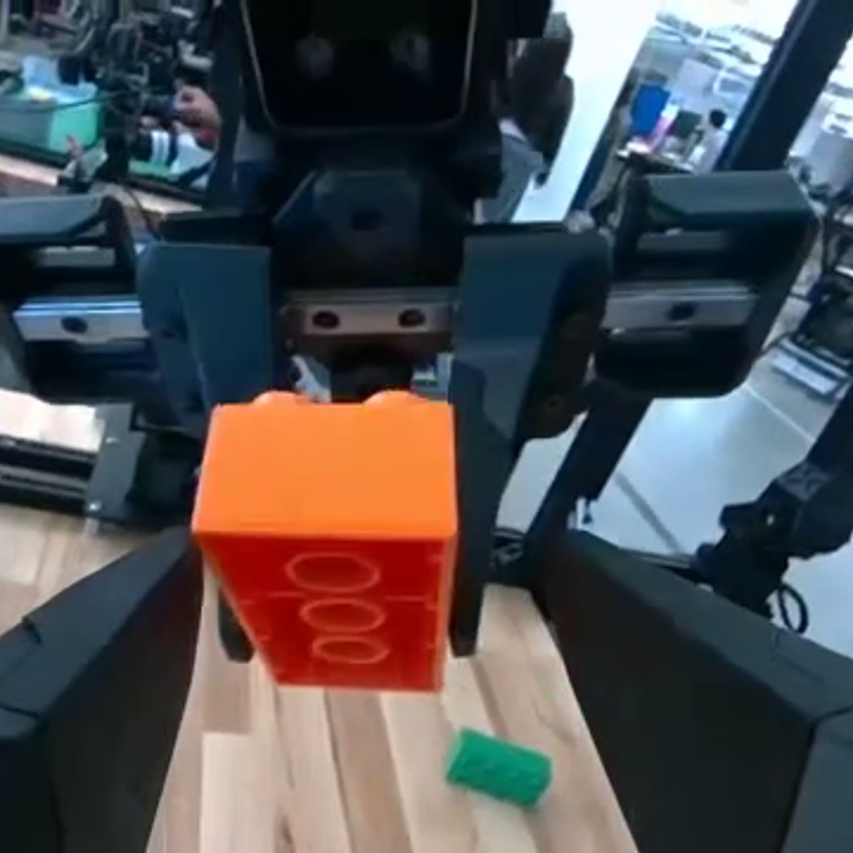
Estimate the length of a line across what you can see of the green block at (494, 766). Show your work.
Physical size: about 7.0 cm
Edges: (450, 752), (549, 785)
Apparent size = sqrt((549 - 450)^2 + (785 - 752)^2) = 104 px
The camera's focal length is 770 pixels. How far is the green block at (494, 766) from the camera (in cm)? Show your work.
Depth = focal length * physical size / apparent size = 770 * 7.0 / 104 = 51.8 cm
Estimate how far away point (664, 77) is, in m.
4.678
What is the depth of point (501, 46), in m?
0.156
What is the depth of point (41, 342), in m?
0.189
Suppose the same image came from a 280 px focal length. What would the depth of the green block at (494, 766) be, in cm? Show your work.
Depth = focal length * physical size / apparent size = 280 * 7.0 / 104 = 18.8 cm
